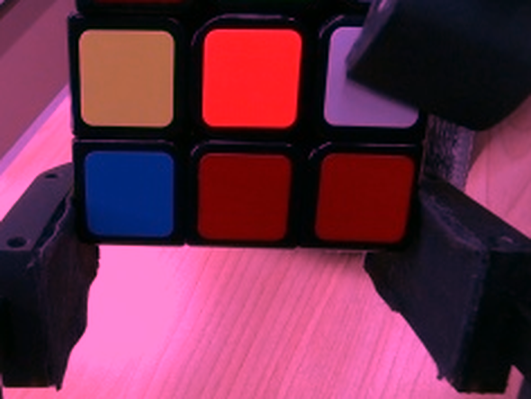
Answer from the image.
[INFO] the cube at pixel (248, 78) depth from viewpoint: 3.1 inches
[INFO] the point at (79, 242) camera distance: 3.4 inches
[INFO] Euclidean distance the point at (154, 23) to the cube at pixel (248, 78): 0.7 inches
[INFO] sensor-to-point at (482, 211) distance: 3.4 inches
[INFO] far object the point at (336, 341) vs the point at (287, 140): the point at (336, 341)
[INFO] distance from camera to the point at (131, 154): 3.2 inches
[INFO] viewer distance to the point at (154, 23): 2.9 inches
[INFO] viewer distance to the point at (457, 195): 3.7 inches
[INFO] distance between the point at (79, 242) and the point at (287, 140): 1.6 inches
